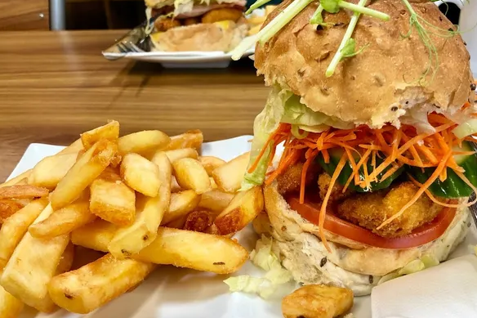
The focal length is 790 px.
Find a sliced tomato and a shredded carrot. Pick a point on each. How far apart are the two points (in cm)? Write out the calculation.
Sliced tomato: pixel (371, 237), depth ≈ 38.2 cm
Shredded carrot: pixel (389, 152), depth ≈ 37.0 cm
Difference in the image plane ≈ 4.2 cm
Depth difference = 38.2 - 37.0 = 1.2 cm
Straight-line distance = sqrt(difference in the image plane^2 + depth difference^2) = sqrt(4.2^2 + 1.2^2) = 4.4 cm
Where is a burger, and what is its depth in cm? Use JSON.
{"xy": [365, 129], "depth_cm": 38.0}
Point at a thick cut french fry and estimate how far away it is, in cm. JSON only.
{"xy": [182, 249], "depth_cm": 37.4}
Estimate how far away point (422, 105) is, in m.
0.36
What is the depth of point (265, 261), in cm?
40.4
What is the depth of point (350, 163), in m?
0.37
